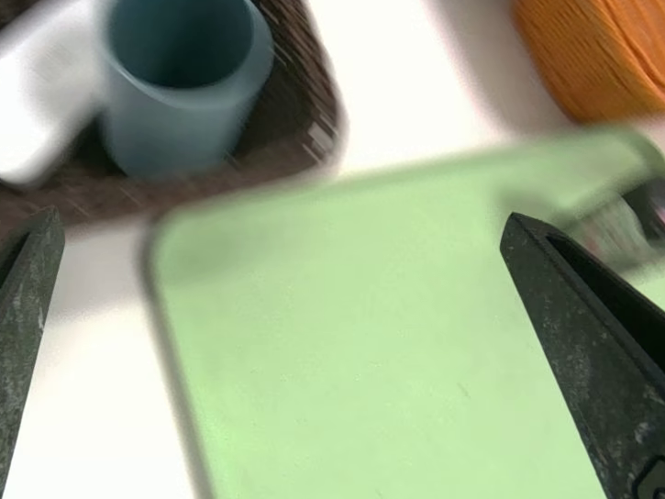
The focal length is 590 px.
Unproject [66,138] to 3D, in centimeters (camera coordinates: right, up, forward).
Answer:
(-14.0, 5.9, 29.4)

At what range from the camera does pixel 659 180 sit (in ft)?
1.180

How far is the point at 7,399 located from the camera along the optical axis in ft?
0.277

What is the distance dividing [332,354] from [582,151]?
25.5 centimetres

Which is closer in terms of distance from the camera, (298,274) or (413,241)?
(298,274)

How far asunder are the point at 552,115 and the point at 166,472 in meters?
0.374

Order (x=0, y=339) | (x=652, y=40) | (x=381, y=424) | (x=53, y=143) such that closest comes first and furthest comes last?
(x=0, y=339) → (x=53, y=143) → (x=381, y=424) → (x=652, y=40)

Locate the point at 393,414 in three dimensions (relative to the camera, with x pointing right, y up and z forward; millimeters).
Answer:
(33, -92, 342)

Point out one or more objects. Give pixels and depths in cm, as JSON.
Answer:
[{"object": "teal cup", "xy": [181, 68], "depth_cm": 31.4}, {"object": "flat white case", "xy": [21, 83], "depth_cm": 28.7}]

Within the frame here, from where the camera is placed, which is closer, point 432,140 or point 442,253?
point 442,253

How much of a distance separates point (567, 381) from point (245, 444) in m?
0.231

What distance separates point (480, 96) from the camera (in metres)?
0.459

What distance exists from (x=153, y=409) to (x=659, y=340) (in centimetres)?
25.7

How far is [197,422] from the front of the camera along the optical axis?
30.3 cm

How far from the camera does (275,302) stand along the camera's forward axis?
1.120 ft

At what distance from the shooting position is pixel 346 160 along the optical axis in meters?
0.396

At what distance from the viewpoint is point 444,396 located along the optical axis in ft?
1.170

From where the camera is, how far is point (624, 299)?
4.04 inches
